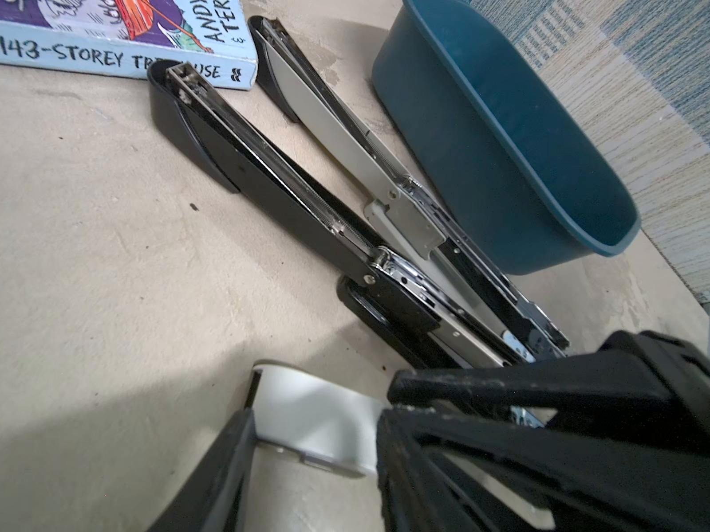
Depth estimate for the spot at (588, 343), please.
[A] 290 millimeters
[B] 202 millimeters
[A]
Depth estimate for the spot at (224, 489), please.
[A] 34 millimeters
[B] 18 millimeters
[C] 64 millimeters
[C]
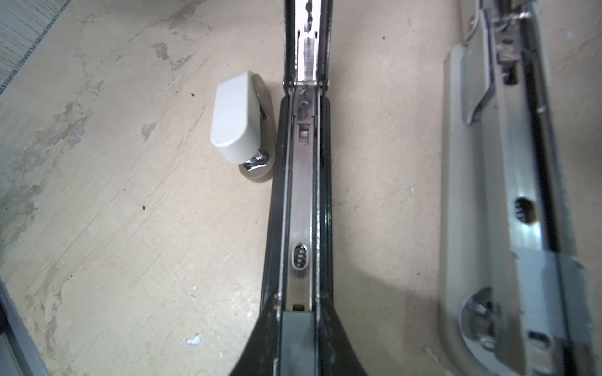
Depth estimate for the spot at (141, 15), please.
[A] 494 millimeters
[B] 265 millimeters
[C] 921 millimeters
[D] 1717 millimeters
[B]
Depth estimate for the spot at (438, 152), please.
[A] 113 millimeters
[B] 55 millimeters
[C] 26 millimeters
[A]
